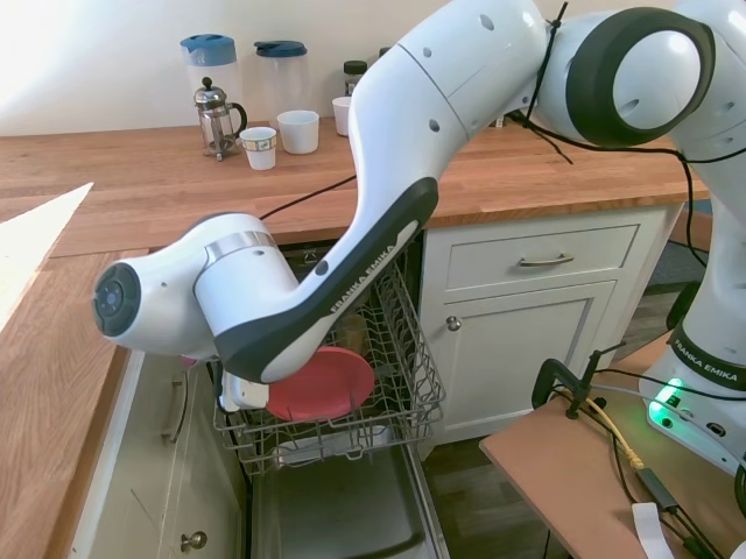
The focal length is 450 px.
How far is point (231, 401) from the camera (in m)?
0.56
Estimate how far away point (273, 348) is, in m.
0.40
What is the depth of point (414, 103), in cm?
36.4
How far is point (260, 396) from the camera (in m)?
0.61
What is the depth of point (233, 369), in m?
0.42
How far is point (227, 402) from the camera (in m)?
0.56
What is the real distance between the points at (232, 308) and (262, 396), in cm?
23.8
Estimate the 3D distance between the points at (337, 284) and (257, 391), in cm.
28.1
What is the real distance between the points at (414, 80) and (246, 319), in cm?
25.1
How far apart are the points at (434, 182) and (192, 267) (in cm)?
24.0
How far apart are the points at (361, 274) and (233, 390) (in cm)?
26.9
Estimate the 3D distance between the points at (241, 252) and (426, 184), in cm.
18.8
